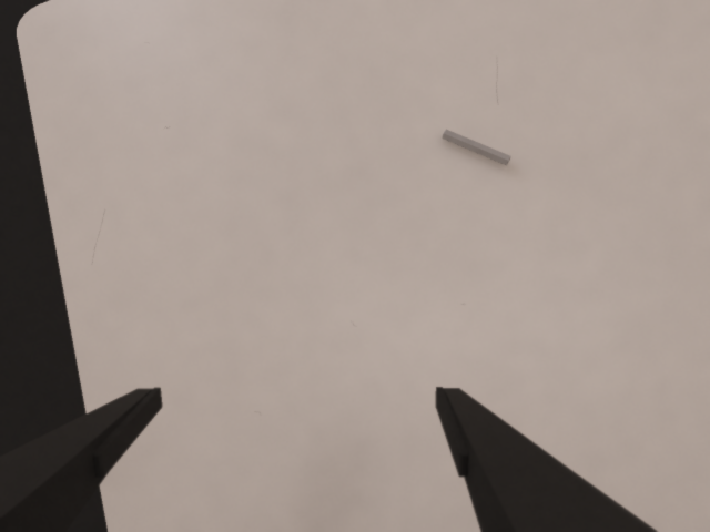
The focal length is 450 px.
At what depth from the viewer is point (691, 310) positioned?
0.597 ft

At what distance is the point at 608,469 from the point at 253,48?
0.830ft

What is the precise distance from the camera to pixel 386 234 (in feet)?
0.667

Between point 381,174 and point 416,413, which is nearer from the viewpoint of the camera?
point 416,413

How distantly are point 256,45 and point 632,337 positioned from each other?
0.227 m

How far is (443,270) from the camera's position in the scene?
19.6 centimetres

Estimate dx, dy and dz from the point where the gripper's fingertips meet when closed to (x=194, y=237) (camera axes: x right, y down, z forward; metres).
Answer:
(-0.060, -0.047, 0.094)

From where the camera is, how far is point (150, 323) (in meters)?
0.202

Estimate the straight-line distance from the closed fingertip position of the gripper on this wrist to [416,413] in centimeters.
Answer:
7.8

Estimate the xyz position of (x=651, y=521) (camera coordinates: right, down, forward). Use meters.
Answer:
(0.107, 0.092, 0.163)

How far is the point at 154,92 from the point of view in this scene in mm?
238

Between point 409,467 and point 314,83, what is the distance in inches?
7.26

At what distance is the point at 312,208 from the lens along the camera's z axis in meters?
0.210

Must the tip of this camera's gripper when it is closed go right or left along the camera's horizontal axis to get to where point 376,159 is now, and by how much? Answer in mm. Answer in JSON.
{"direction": "right", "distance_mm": 25}

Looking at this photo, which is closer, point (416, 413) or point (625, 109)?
point (416, 413)

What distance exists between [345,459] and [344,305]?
62 millimetres

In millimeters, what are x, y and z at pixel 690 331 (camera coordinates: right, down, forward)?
(133, 26, 180)

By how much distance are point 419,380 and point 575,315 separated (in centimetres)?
6.9

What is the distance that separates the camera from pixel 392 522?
0.170 metres

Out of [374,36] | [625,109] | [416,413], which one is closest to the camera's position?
[416,413]

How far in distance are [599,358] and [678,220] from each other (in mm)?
71

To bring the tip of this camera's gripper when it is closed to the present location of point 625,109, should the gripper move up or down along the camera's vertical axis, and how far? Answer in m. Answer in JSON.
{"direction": "up", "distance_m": 0.107}

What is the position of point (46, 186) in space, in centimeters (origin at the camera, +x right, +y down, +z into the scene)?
(-15.5, -4.0, 22.8)

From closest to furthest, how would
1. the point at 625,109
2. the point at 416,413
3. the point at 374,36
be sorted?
the point at 416,413, the point at 625,109, the point at 374,36

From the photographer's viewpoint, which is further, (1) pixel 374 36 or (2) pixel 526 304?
(1) pixel 374 36

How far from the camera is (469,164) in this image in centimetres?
20.9

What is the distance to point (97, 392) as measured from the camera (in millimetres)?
195
